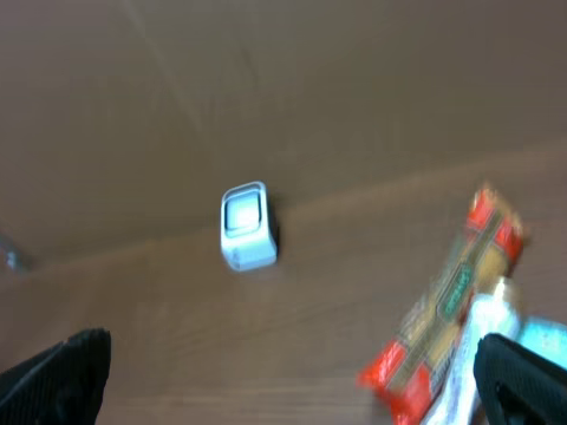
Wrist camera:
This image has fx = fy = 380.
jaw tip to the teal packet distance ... 40 cm
